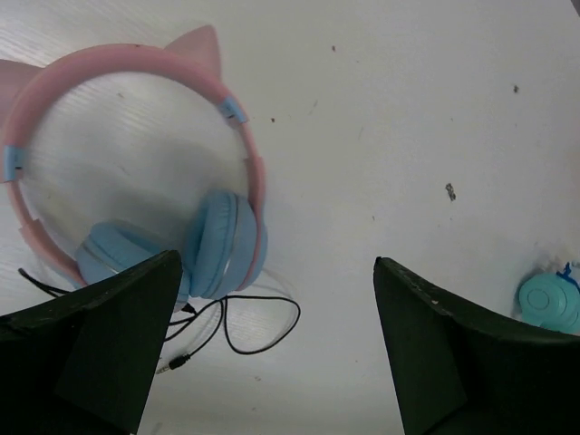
fingertip-to-pink cat-ear headband at pixel column 31, row 88 lateral offset (millimeters): 158 to the left
forward end effector travel left to the pink cat ear at pixel column 198, row 44 (millimeters): 206
the headphones at pixel column 227, row 239 depth along approach from the jaw tips (millimeters): 73
the headphones at pixel column 227, row 239 L/R of the jaws: left
viewer distance to the pink cat-ear headband at pixel column 31, row 88 (millimeters): 221
L/R of the pink cat ear at pixel column 198, row 44 w.r.t. gripper: left
